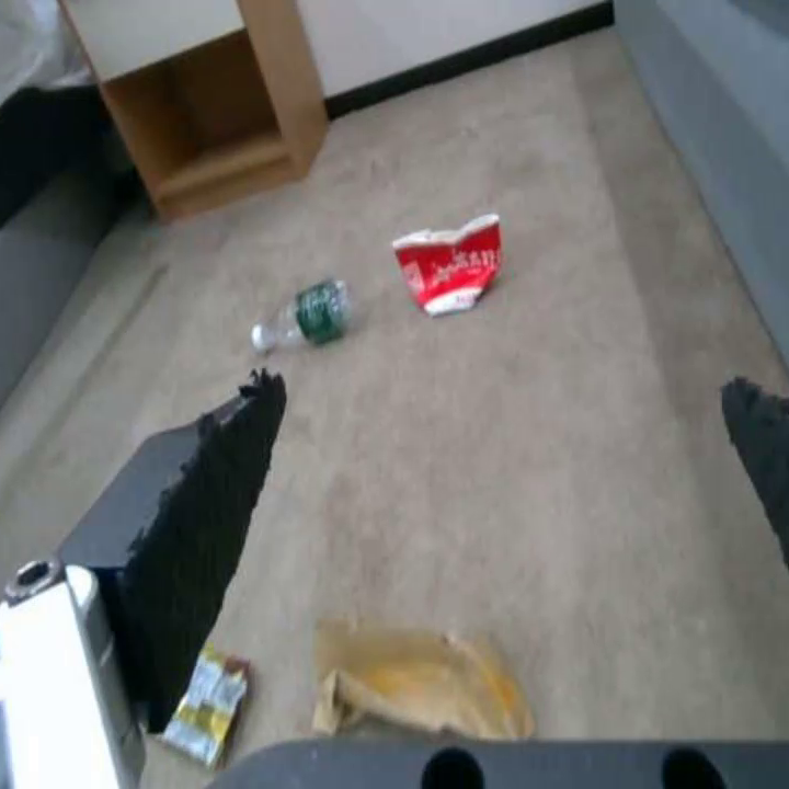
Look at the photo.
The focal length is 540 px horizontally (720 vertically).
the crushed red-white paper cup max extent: 149 millimetres
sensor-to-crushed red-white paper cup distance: 795 millimetres
